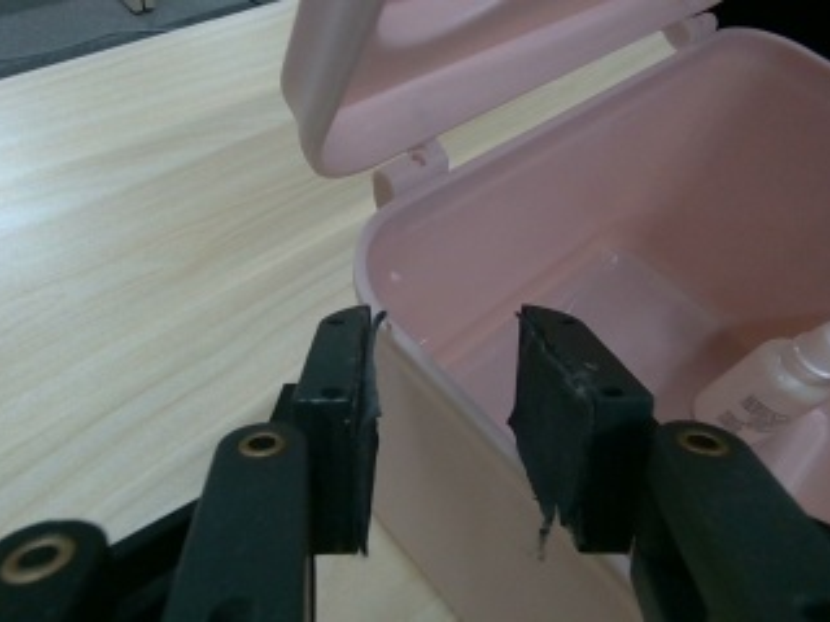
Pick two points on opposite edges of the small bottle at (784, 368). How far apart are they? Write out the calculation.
Real size ≈ 2.9 cm
Edges: (769, 343), (809, 410)
Size in the image = √((809 − 769)² + (410 − 343)²) = 78 px
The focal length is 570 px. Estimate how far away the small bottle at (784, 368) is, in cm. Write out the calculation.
Distance = focal length × real size / size in the image = 570 × 2.9 / 78 = 21.2 cm
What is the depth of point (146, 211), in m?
0.29
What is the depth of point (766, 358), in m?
0.22
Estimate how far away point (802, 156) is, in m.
0.23
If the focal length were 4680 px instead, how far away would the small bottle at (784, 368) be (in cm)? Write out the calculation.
Distance = focal length × real size / size in the image = 4680 × 2.9 / 78 = 174.0 cm
